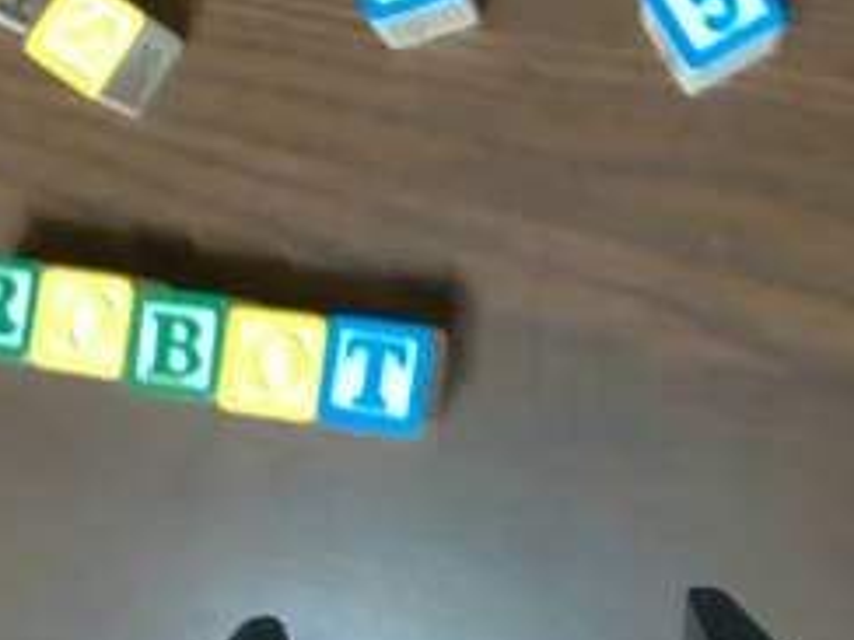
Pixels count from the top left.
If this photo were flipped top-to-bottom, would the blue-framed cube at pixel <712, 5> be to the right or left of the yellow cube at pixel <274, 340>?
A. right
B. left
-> A
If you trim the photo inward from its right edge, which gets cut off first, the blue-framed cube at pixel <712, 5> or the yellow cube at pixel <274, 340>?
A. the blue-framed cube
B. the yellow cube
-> A
